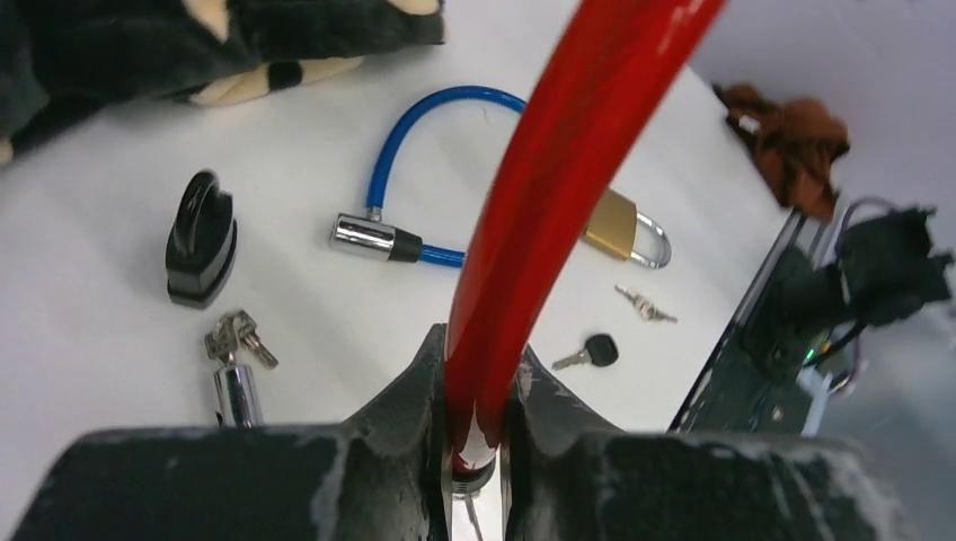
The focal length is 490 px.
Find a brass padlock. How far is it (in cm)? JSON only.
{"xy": [616, 220], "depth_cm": 44.8}
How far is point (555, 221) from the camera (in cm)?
6.1
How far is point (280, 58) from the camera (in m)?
0.328
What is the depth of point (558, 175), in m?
0.057
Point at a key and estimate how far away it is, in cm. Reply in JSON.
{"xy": [244, 320], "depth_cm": 28.8}
